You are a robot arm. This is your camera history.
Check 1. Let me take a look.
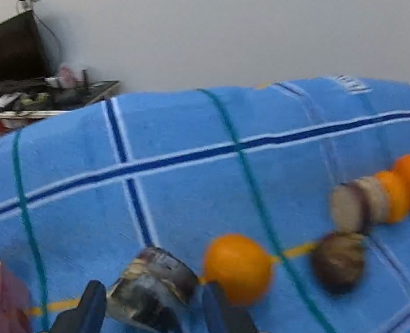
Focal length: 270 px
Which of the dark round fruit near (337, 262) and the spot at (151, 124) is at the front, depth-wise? The dark round fruit near (337, 262)
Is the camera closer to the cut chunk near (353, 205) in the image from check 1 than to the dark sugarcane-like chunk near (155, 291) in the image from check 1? No
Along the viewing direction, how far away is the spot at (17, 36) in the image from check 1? 1.179 m
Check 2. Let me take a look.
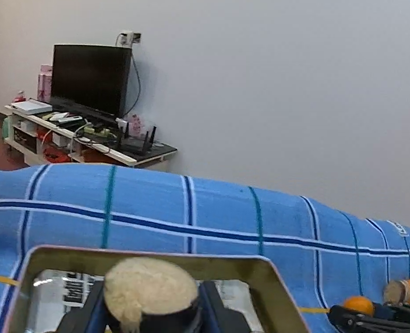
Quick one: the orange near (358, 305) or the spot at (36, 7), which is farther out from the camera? The spot at (36, 7)
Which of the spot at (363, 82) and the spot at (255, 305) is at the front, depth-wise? The spot at (255, 305)
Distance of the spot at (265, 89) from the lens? 1.306 m
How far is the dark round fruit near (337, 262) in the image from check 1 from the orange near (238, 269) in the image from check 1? 0.061 m
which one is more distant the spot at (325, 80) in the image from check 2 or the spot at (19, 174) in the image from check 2 The spot at (325, 80) in the image from check 2
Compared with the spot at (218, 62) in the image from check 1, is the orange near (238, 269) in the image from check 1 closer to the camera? Yes
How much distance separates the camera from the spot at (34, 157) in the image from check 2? 1.775 m
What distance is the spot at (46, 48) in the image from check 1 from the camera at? 1.290 m
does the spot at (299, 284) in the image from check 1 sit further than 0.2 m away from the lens No
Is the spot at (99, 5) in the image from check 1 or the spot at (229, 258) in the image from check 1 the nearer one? The spot at (229, 258) in the image from check 1
